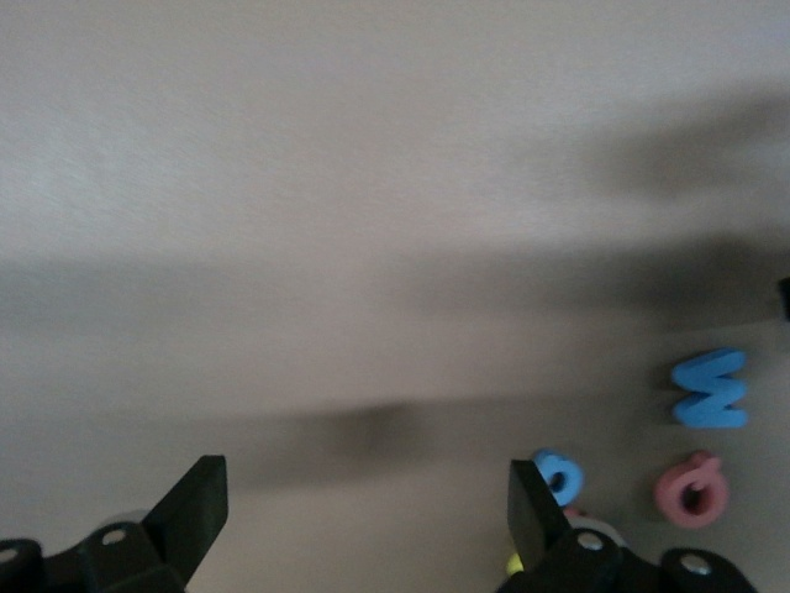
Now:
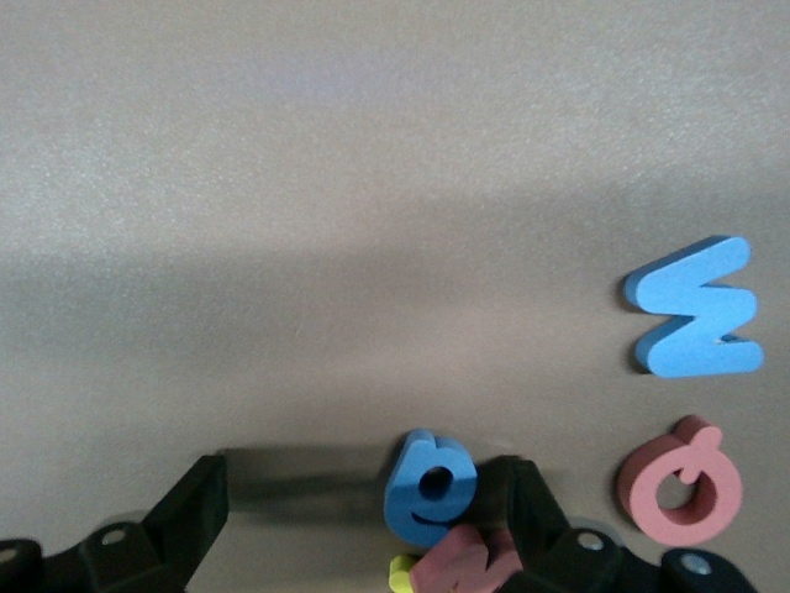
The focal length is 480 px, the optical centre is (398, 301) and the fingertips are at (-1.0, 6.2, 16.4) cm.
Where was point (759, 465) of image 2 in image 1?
[740, 482]
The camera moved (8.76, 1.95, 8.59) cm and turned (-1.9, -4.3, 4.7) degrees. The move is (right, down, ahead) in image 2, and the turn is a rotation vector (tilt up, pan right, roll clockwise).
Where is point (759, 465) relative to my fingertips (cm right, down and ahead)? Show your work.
Match in image 1: (740, 482)
Lens distortion: small
Corrected for the turn = (740, 482) rotated by (1.9, 4.3, -4.7) degrees = (807, 443)
Shift in x = 807 - 759 = 48 px
Pixels from centre = 807 - 398 = 409 px
Depth = (focal length · move right - pixels from centre · move ahead) / shift = (480 · 8.76 - 409 · 8.59) / 48 = (4204.8 - 3513.31) / 48 = 691.49 / 48 = 14.4 cm
Right of the camera ≈ 11.0 cm
Down from the camera ≈ 5.0 cm
From the fingertips = (right, down, depth) - fingertips = (11.0, 5.0, 14.4) - (-1.0, 6.2, 16.4) = (12.0, -1.2, -2.0) cm
Between the fingers? no
